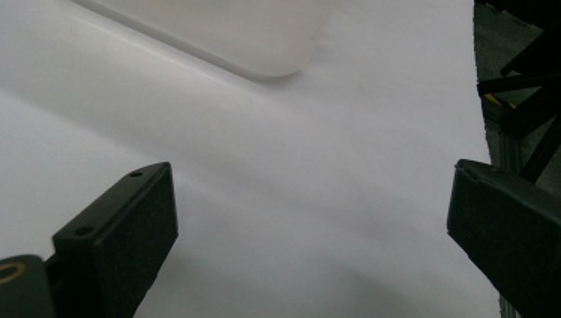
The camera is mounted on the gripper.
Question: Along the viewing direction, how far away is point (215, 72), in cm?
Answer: 15cm

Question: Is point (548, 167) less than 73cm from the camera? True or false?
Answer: false

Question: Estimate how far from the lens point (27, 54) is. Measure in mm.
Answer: 133mm

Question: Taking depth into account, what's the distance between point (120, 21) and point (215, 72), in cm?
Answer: 5cm

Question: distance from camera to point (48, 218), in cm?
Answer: 10cm

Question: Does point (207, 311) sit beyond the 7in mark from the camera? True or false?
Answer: false

